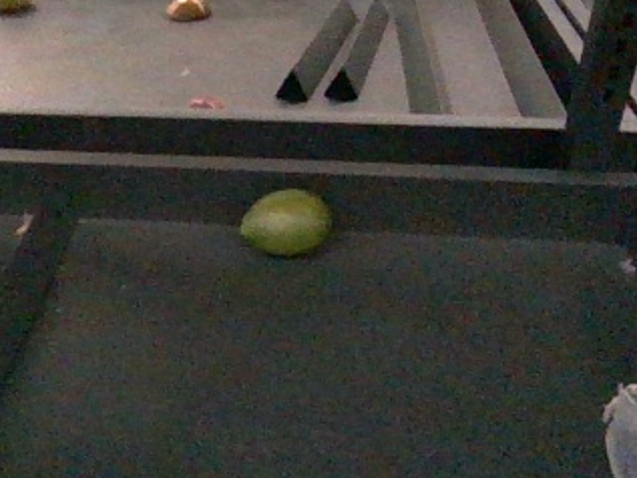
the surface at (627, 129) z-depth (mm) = 875
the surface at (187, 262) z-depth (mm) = 811
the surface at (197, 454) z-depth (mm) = 608
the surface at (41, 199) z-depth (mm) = 836
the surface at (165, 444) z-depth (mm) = 613
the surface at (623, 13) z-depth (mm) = 794
